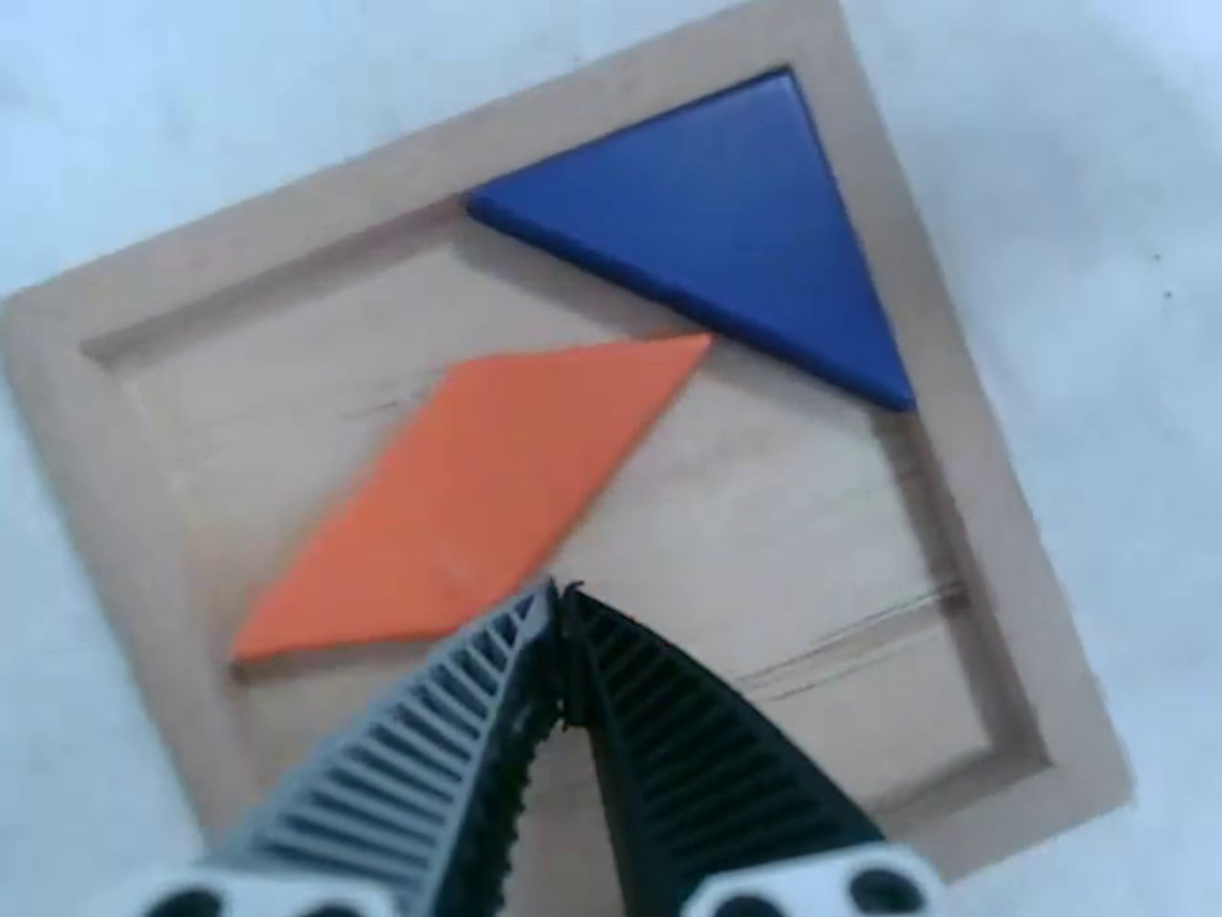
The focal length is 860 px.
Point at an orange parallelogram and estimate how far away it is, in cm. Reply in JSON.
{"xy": [468, 488], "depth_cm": 11.9}
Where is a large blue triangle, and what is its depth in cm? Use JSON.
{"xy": [715, 211], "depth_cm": 11.5}
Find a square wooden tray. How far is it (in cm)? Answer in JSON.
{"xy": [955, 499], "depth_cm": 12.3}
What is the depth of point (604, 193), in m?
0.114
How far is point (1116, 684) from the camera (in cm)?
12.8
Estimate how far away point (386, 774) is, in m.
0.091
